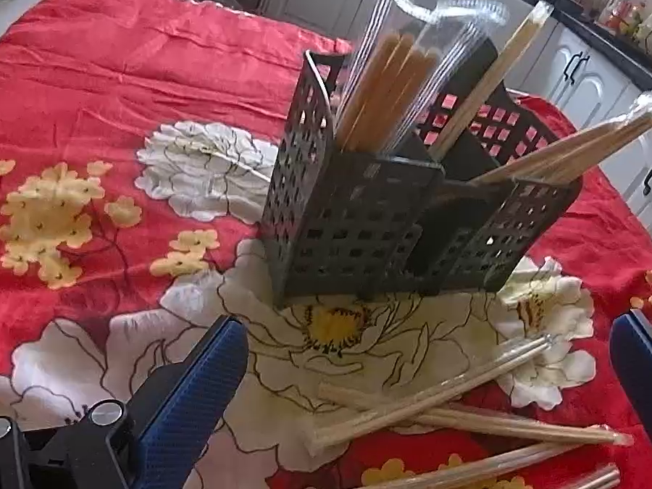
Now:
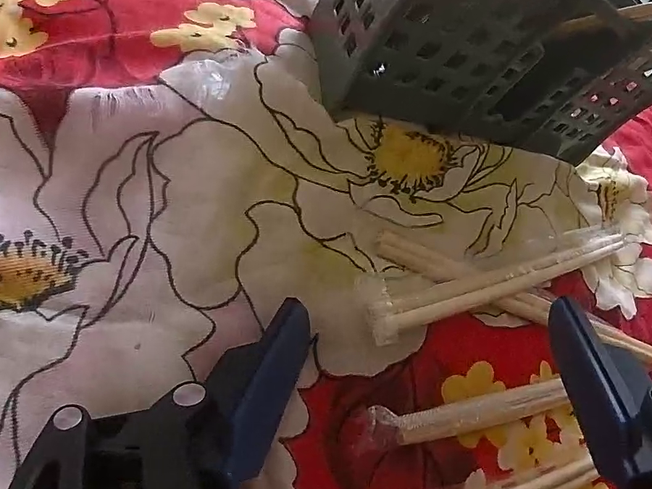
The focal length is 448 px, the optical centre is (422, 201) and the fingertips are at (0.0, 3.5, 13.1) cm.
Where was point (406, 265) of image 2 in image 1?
[336, 402]
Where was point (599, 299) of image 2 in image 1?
[514, 400]
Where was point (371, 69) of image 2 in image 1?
[297, 270]
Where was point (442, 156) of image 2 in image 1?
[359, 321]
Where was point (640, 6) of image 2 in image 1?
[492, 172]
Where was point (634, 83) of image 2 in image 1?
[521, 220]
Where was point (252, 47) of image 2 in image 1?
[217, 267]
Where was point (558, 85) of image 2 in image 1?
[450, 243]
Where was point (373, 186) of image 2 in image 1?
[309, 351]
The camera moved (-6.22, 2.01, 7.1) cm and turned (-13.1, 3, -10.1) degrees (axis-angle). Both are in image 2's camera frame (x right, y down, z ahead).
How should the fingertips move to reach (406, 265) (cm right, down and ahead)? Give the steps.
In image 1: (336, 402)
Lens distortion: too large to triangulate
Depth ≈ 14.8 cm
Right of the camera = (x − centre x) × depth / focal length = (406 − 422) × 14.8 / 448 = -0.5 cm
Down from the camera = (y − centre y) × depth / focal length = (265 − 201) × 14.8 / 448 = 2.1 cm
From the fingertips = (right, down, depth) − fingertips = (-0.5, 2.1, 14.8) − (0.0, 3.5, 13.1) = (-0.5, -1.4, 1.7) cm
Between the fingers? no
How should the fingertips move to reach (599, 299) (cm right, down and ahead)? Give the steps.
In image 1: (514, 400)
Lens distortion: large, but it mostly cancels out here
Without the rotation = (514, 400) rotated by (13.1, -3, 10.1) degrees = (459, 296)
Disparity in x = 459 − 599 = -140 px
Pixels from centre = 459 − 422 = 37 px
Depth = (focal length × move right − pixels from centre × move ahead) / disparity = (448 × (-6.22) − 37 × 7.1) / (-140) = (-2786.56 − 262.7) / (-140) = -3049.26 / (-140) = 21.8 cm
Right of the camera ≈ 9.3 cm
Down from the camera ≈ 5.1 cm
From the fingertips = (right, down, depth) − fingertips = (9.3, 5.1, 21.8) − (0.0, 3.5, 13.1) = (9.3, 1.6, 8.7) cm
Between the fingers? no
